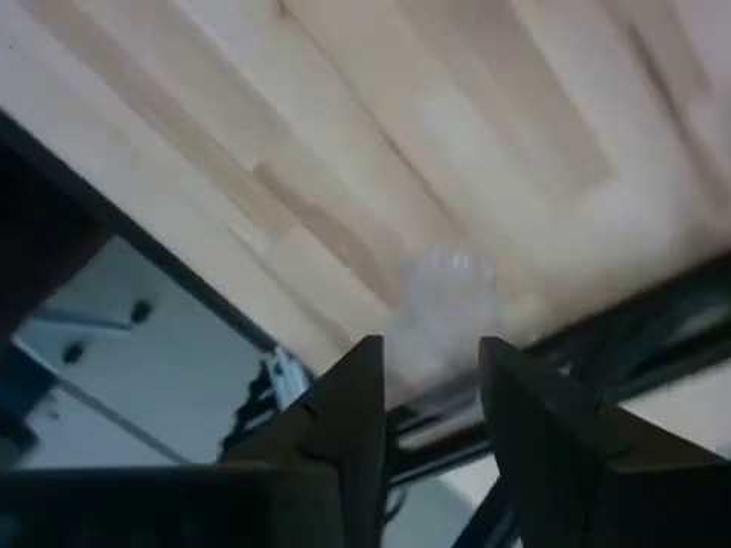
Q1. ok so the spot at (402, 96) and the spot at (550, 293), which one is further away from the camera in this shot
A1. spot at (550, 293)

Q2. Is the distance from the camera to the spot at (277, 86) smaller than the distance from the camera to the spot at (357, 510)? Write 1 for yes and 0 for no.
A2. 0

Q3. Estimate the distance between the camera and the spot at (529, 140). Give it in centimetres. Leave out the unit.
A3. 28.0

Q4. what is distance between the spot at (140, 175) and the spot at (550, 293)
Give it in centimetres. Leave out the unit.
A4. 29.0

Q5. What's the camera's distance to the spot at (323, 414), in centimetres? Leave out the unit.
A5. 6.9

Q6. distance from camera to the spot at (140, 175), in centimetres? Leave out the unit.
A6. 34.2

